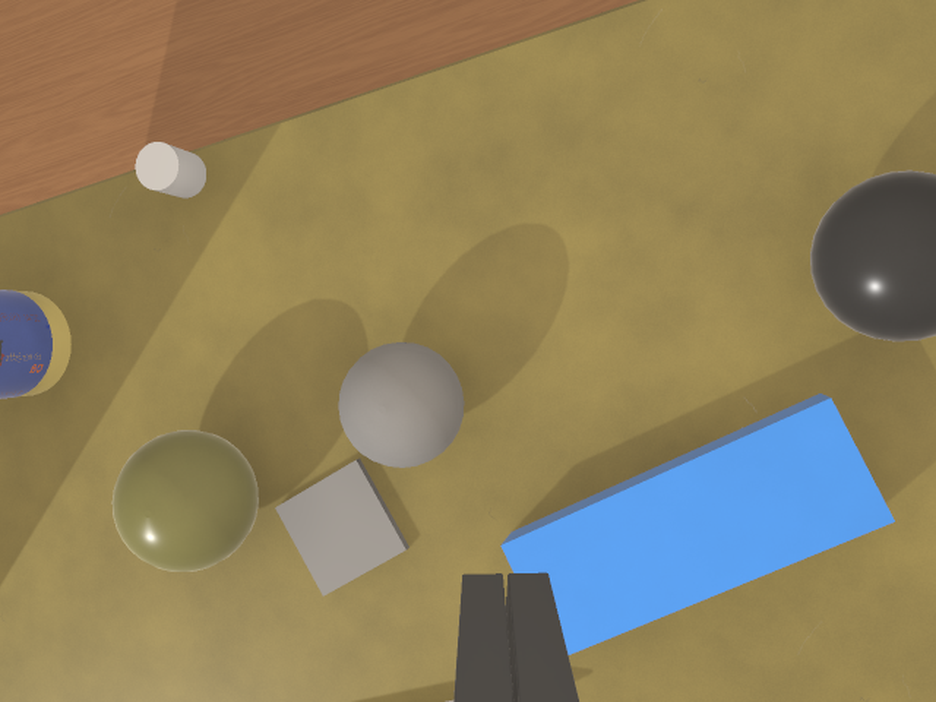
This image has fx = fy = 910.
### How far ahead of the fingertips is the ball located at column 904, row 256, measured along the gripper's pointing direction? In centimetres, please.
19.4

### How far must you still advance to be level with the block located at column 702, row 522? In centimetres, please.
17.6

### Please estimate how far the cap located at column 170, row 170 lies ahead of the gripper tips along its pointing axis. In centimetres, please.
32.2

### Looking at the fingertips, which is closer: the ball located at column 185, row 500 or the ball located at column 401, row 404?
ball located at column 401, row 404

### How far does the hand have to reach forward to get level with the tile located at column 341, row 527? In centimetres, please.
22.1

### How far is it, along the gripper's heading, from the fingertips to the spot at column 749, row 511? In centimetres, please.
17.5

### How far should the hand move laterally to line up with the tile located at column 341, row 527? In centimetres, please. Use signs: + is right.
-5.7

